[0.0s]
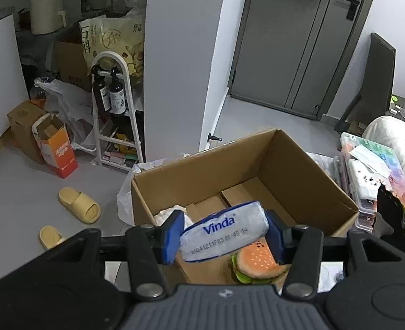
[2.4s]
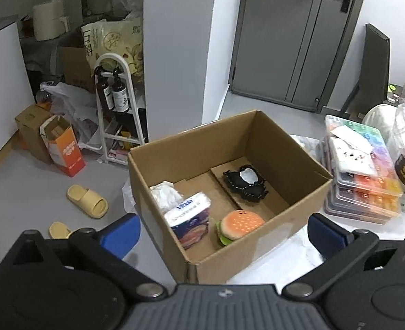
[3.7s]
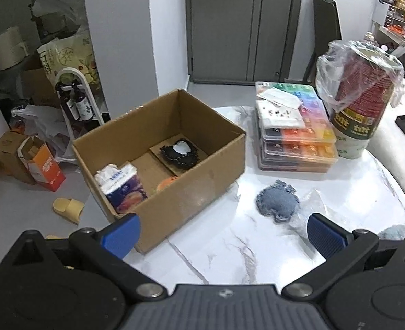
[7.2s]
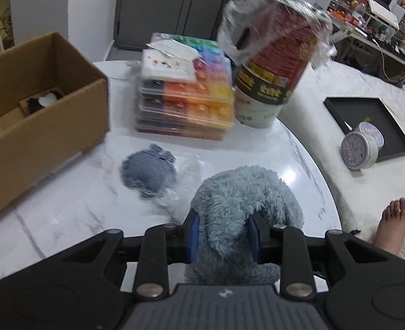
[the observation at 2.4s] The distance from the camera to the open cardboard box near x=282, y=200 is 375 mm.
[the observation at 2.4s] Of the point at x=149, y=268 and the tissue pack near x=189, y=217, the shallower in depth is the tissue pack near x=189, y=217.
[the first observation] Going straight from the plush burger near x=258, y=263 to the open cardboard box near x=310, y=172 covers 128 mm.
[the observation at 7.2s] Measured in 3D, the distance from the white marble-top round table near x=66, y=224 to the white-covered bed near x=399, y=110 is 1759 mm.
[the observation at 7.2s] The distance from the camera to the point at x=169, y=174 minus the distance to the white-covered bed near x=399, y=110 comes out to -949 mm.
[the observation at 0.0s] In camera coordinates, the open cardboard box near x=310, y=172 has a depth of 297 mm.
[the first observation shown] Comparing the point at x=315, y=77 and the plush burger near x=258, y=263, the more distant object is the point at x=315, y=77.
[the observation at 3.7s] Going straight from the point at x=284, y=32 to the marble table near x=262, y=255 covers 1741 mm.
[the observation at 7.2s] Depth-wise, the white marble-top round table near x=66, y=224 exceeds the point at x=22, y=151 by 41 mm.
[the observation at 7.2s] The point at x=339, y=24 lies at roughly 1289 mm from the camera.
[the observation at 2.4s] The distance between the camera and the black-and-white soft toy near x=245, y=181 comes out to 363 mm.
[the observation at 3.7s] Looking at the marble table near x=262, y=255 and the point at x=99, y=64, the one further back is the point at x=99, y=64.
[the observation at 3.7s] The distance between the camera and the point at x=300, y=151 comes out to 400 mm.
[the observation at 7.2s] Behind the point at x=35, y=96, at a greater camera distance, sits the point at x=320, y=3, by 1109 mm.
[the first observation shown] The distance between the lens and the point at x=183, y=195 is 311 mm.
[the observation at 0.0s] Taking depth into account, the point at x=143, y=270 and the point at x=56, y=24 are 1725 mm apart.
